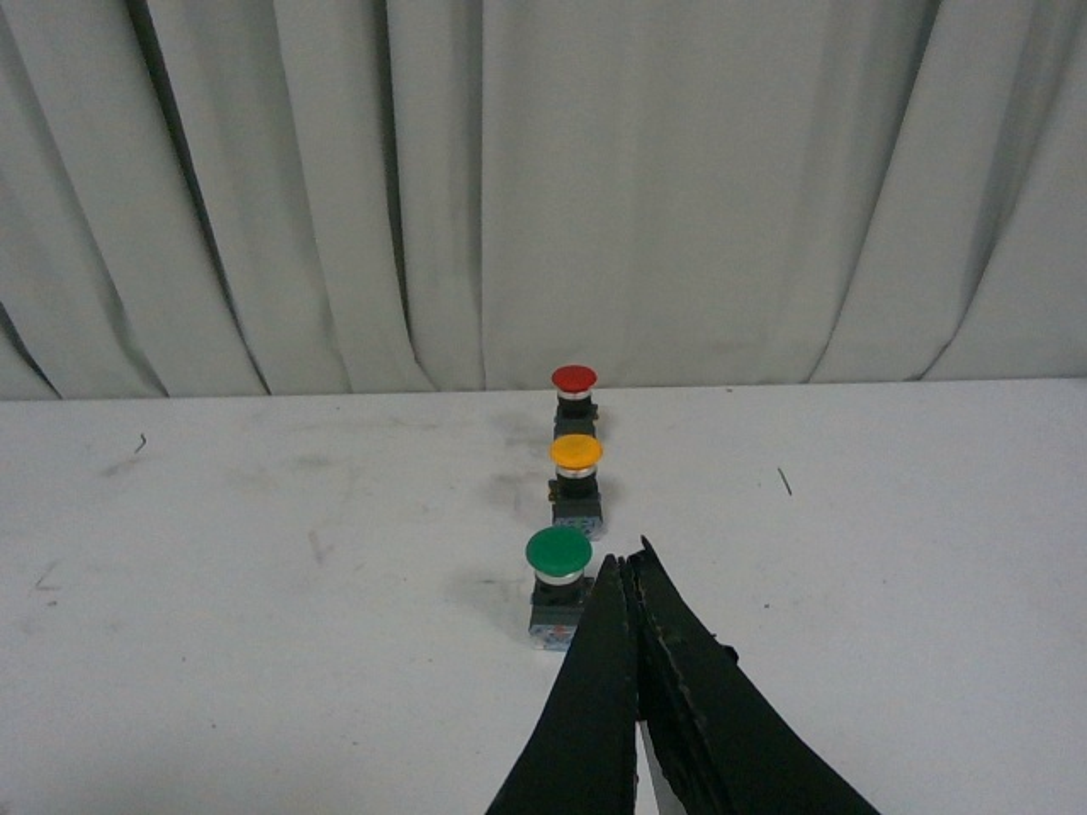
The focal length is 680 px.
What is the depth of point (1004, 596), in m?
0.446
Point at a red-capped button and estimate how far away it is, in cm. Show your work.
Position in the image: (571, 377)
Edge pixels: (552, 379), (597, 379)
Size in pixels = 597 − 552 = 45 px
Actual size ≈ 3.7 cm
Depth = focal length × actual size / size in pixels = 680 × 3.7 / 45 = 55.9 cm
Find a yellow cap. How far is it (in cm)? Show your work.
Position in the image: (574, 450)
Edge pixels: (551, 452), (602, 452)
Size in pixels = 602 − 551 = 51 px
Actual size ≈ 3.5 cm
Depth = focal length × actual size / size in pixels = 680 × 3.5 / 51 = 46.7 cm
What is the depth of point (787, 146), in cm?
55.2
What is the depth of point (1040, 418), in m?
0.626
